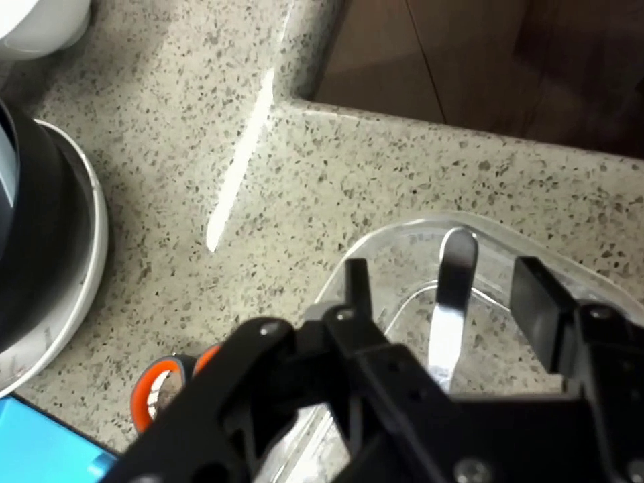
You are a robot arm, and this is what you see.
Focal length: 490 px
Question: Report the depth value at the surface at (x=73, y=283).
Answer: 29.6 cm

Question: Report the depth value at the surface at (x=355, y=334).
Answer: 11.7 cm

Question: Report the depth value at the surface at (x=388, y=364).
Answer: 9.7 cm

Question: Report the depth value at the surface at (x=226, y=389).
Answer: 9.8 cm

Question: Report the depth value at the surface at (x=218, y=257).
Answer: 28.3 cm

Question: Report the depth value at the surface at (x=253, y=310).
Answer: 26.7 cm

